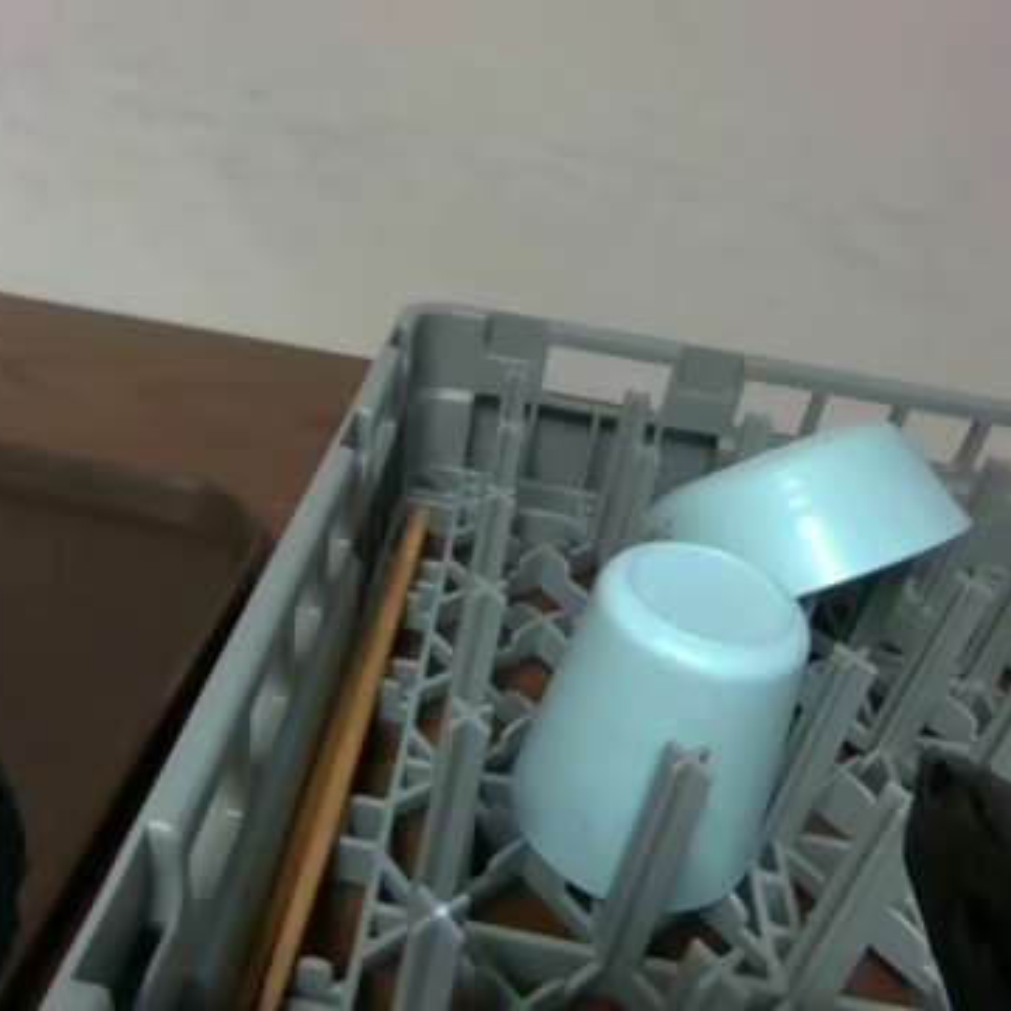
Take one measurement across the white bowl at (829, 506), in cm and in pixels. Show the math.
Real size: about 4.9 cm
Opposite edges: (783, 448), (836, 581)
Size in pixels = sqrt((836 - 783)^2 + (581 - 448)^2) = 143 px
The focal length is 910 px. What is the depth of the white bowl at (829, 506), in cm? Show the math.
Distance = focal length * real size / size in pixels = 910 * 4.9 / 143 = 31.2 cm
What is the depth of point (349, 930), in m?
0.252
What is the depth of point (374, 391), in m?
0.343
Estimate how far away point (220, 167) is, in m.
0.573
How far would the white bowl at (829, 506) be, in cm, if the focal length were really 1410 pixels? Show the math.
Distance = focal length * real size / size in pixels = 1410 * 4.9 / 143 = 48.3 cm
